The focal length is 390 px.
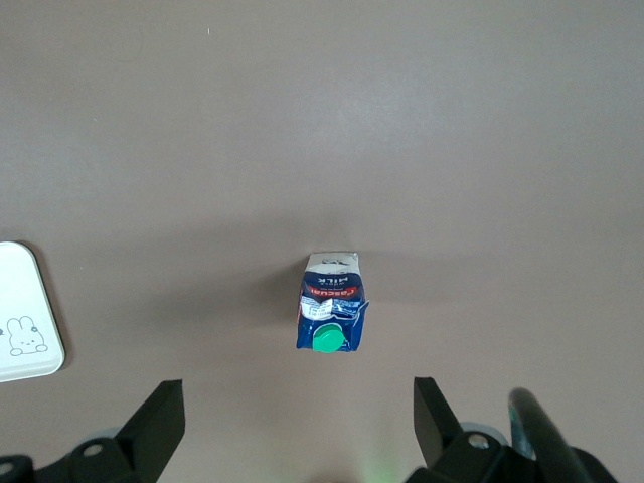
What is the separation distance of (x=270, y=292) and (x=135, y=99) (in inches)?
13.27

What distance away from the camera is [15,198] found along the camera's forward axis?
0.57 metres

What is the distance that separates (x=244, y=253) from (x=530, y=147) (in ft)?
1.48

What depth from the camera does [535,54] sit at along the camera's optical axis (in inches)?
21.11

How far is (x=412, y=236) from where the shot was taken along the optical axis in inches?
23.19

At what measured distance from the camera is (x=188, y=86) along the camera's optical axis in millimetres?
537

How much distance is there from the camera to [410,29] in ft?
1.73

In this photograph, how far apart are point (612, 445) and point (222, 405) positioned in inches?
26.70

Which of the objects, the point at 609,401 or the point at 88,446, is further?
the point at 609,401

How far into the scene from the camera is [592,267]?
604 mm

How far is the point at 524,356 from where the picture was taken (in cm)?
63.5

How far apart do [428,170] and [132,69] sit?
43.8 cm

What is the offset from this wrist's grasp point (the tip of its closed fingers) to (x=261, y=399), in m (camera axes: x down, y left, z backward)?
(0.201, 0.094, -0.480)

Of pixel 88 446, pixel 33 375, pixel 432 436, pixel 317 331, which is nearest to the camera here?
pixel 88 446

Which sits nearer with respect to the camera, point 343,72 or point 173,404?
point 173,404

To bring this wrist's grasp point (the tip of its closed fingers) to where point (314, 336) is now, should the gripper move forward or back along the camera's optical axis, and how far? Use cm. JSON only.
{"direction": "forward", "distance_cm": 24.2}

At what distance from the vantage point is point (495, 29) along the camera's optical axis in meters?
0.53

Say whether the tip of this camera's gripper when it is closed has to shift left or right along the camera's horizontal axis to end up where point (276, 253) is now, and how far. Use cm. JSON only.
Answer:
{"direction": "left", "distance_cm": 6.2}

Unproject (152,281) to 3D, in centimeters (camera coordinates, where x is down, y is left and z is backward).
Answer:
(5.9, 26.4, -59.7)

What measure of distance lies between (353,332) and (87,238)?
43.3 cm

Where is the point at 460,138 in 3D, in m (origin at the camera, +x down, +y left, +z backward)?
(-0.151, -0.196, -0.559)

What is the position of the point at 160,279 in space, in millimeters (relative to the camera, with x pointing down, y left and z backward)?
(56, 252, -597)

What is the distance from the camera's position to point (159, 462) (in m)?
0.12

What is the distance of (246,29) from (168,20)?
0.342 feet

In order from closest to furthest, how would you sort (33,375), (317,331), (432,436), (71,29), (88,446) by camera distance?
1. (88,446)
2. (432,436)
3. (317,331)
4. (71,29)
5. (33,375)

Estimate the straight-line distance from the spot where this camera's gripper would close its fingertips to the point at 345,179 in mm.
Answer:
435
